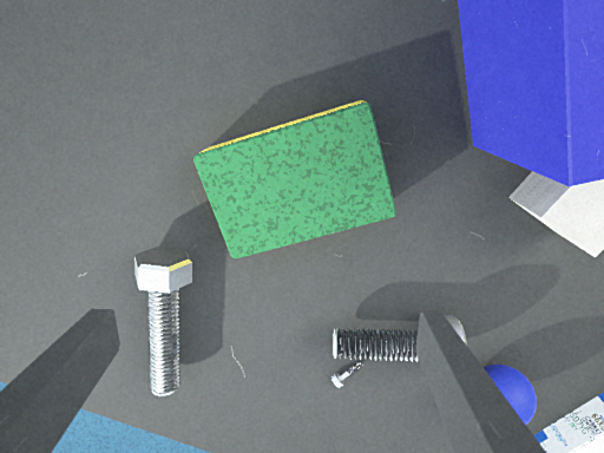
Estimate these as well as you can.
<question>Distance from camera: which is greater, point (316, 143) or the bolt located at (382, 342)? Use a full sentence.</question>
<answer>Between point (316, 143) and the bolt located at (382, 342), the more distant from the lens is the bolt located at (382, 342).</answer>
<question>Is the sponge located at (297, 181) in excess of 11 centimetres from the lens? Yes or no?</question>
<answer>yes</answer>
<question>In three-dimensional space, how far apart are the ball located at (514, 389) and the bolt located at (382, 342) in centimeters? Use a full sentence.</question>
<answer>The distance separating the ball located at (514, 389) and the bolt located at (382, 342) is roughly 9 centimetres.</answer>
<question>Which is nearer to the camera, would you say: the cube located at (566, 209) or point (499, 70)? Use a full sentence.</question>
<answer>Measured from the camera, the closer of the cube located at (566, 209) and point (499, 70) is point (499, 70).</answer>
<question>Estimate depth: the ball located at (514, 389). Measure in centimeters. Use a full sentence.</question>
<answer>The ball located at (514, 389) sits 25 centimetres from the camera.</answer>
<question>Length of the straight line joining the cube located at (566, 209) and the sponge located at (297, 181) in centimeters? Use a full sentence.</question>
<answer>A string stretched from the cube located at (566, 209) to the sponge located at (297, 181) would measure 14 centimetres.</answer>
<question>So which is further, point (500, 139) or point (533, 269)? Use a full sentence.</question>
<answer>Between point (500, 139) and point (533, 269), the greater distance from the camera belongs to point (533, 269).</answer>
